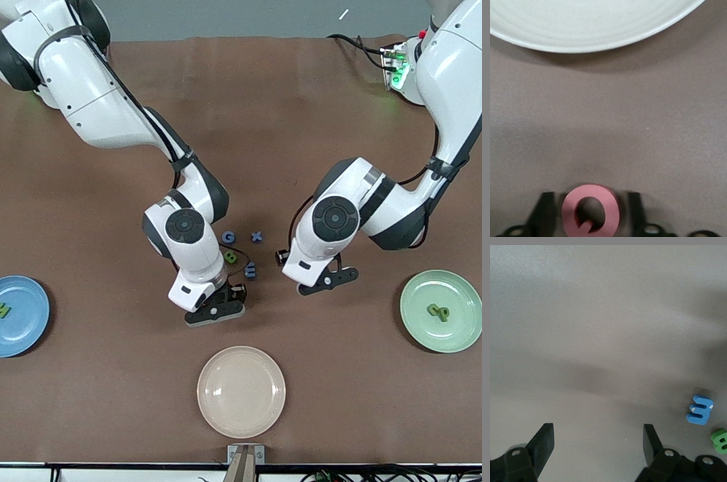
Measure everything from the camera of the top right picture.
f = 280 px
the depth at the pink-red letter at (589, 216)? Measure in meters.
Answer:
Roughly 0.164 meters.
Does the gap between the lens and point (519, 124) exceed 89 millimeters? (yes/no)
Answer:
yes
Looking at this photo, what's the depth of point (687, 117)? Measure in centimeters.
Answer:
That's 16.6 centimeters.
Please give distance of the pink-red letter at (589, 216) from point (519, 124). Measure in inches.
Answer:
Estimated: 2.8 inches.
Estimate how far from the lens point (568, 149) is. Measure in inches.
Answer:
Point (568, 149) sits about 6.7 inches away.
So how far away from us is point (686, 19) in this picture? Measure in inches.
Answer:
It's 6.8 inches away.
